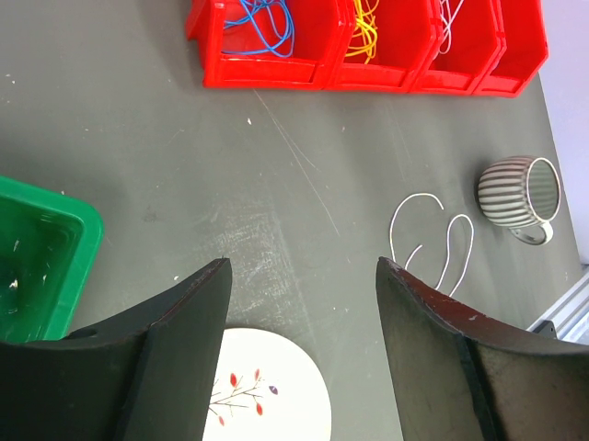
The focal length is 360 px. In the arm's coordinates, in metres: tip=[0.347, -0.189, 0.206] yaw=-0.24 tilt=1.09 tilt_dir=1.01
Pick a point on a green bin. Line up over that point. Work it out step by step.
Green bin: at (46, 276)
Going straight down, the gripper lands at: (192, 267)
Offset right in the image ≈ -0.104 m
Offset up in the image ≈ -0.006 m
Image right, in the arm's axes = (cos(yaw), sin(yaw)) = (cos(-0.24), sin(-0.24)) = (0.971, -0.238)
Image up, in the arm's axes = (-sin(yaw), cos(yaw)) = (0.238, 0.971)
Move = offset right * image right + offset up * image up = -0.104 * (0.971, -0.238) + (-0.006) * (0.238, 0.971) = (-0.102, 0.019) m
Target = tip + move = (0.347, -0.189) + (-0.102, 0.019) = (0.245, -0.170) m
Length of the move = sqrt((-0.102)^2 + 0.019^2) = 0.104 m
Lined up to begin with (within 0.02 m)? 0.104 >= 0.02, so no
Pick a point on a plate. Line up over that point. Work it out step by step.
Plate: at (276, 386)
Going straight down, the gripper lands at: (192, 267)
Offset right in the image ≈ 0.082 m
Offset up in the image ≈ -0.111 m
Image right, in the arm's axes = (cos(yaw), sin(yaw)) = (cos(-0.24), sin(-0.24)) = (0.971, -0.238)
Image up, in the arm's axes = (-sin(yaw), cos(yaw)) = (0.238, 0.971)
Move = offset right * image right + offset up * image up = 0.082 * (0.971, -0.238) + (-0.111) * (0.238, 0.971) = (0.053, -0.127) m
Target = tip + move = (0.347, -0.189) + (0.053, -0.127) = (0.400, -0.316) m
Length of the move = sqrt(0.053^2 + (-0.127)^2) = 0.138 m
Lined up to begin with (within 0.02 m)? 0.138 >= 0.02, so no
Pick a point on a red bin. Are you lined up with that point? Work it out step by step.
Red bin: at (276, 72)
Going straight down, the gripper lands at: (192, 267)
Offset right in the image ≈ 0.056 m
Offset up in the image ≈ 0.171 m
Image right, in the arm's axes = (cos(yaw), sin(yaw)) = (cos(-0.24), sin(-0.24)) = (0.971, -0.238)
Image up, in the arm's axes = (-sin(yaw), cos(yaw)) = (0.238, 0.971)
Move = offset right * image right + offset up * image up = 0.056 * (0.971, -0.238) + 0.171 * (0.238, 0.971) = (0.095, 0.153) m
Target = tip + move = (0.347, -0.189) + (0.095, 0.153) = (0.442, -0.036) m
Length of the move = sqrt(0.095^2 + 0.153^2) = 0.180 m
Lined up (within 0.02 m)? 0.180 >= 0.02, so no
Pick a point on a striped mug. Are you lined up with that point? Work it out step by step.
Striped mug: at (515, 193)
Going straight down, the gripper lands at: (192, 267)
Offset right in the image ≈ 0.393 m
Offset up in the image ≈ 0.094 m
Image right, in the arm's axes = (cos(yaw), sin(yaw)) = (cos(-0.24), sin(-0.24)) = (0.971, -0.238)
Image up, in the arm's axes = (-sin(yaw), cos(yaw)) = (0.238, 0.971)
Move = offset right * image right + offset up * image up = 0.393 * (0.971, -0.238) + 0.094 * (0.238, 0.971) = (0.404, -0.002) m
Target = tip + move = (0.347, -0.189) + (0.404, -0.002) = (0.751, -0.191) m
Length of the move = sqrt(0.404^2 + (-0.002)^2) = 0.404 m
Lined up (within 0.02 m)? 0.404 >= 0.02, so no
